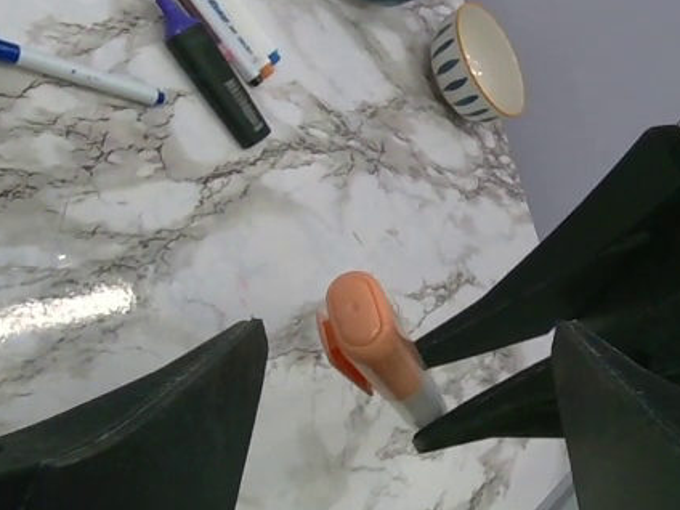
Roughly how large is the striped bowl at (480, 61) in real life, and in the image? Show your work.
True size ≈ 9.6 cm
Edges: (452, 14), (493, 117)
Size in pixels = √((493 − 452)² + (117 − 14)²) = 111 px
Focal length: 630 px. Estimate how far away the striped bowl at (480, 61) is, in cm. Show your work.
Depth = focal length × true size ÷ size in pixels = 630 × 9.6 ÷ 111 = 54.5 cm
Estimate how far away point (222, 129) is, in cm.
37.1
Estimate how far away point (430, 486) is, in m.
0.44
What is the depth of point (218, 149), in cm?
36.5
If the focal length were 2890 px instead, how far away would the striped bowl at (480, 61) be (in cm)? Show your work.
Depth = focal length × true size ÷ size in pixels = 2890 × 9.6 ÷ 111 = 249.9 cm
